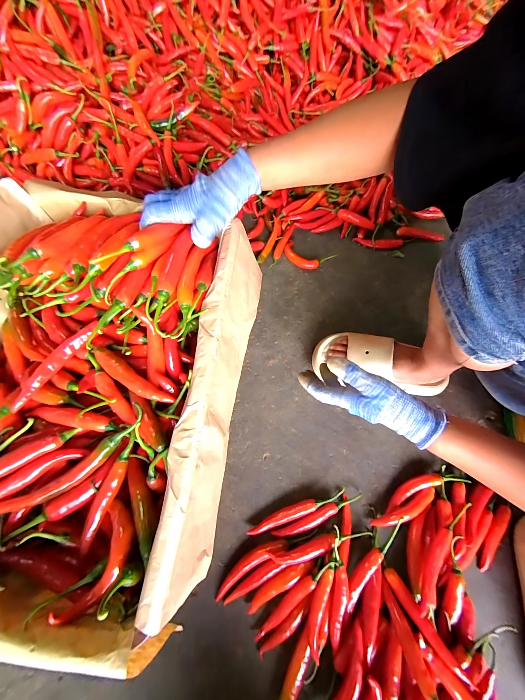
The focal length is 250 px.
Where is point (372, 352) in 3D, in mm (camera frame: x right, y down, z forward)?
(188, 5, 429)

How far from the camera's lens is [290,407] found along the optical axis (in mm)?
469

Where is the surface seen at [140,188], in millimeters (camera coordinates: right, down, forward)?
(-254, -336, 526)

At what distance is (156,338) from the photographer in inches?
11.66

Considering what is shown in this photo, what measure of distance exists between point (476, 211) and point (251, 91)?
82.9cm

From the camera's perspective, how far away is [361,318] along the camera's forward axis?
1.782 feet

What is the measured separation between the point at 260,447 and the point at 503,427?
452 mm

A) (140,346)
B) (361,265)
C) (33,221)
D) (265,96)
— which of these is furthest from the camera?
(265,96)

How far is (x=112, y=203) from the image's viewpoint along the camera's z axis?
1.147 ft

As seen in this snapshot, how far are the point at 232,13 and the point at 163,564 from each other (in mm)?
1173

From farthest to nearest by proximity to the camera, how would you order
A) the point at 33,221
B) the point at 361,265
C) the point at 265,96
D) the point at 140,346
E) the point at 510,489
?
the point at 265,96 > the point at 361,265 > the point at 33,221 > the point at 140,346 > the point at 510,489

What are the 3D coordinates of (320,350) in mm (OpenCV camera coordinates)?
(110, 1, 476)

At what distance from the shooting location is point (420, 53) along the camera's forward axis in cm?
73.4

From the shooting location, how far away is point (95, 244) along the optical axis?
30.3 centimetres

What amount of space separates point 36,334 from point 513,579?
81.8cm

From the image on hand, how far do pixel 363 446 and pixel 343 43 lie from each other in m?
1.075

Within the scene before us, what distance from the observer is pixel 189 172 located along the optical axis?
0.531 m

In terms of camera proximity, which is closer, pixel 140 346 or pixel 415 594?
pixel 140 346

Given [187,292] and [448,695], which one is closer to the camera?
[187,292]

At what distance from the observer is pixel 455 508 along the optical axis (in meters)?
0.405

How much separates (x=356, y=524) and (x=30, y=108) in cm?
99.1

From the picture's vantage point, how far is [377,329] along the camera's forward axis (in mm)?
538
